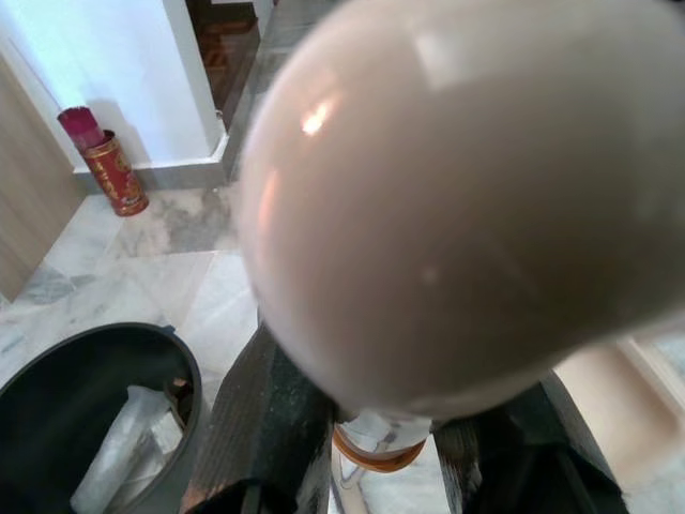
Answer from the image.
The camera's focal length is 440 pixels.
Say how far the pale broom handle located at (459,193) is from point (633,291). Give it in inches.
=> around 1.2 inches
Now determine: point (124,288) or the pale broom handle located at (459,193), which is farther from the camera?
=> point (124,288)
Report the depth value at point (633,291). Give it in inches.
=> around 2.5 inches
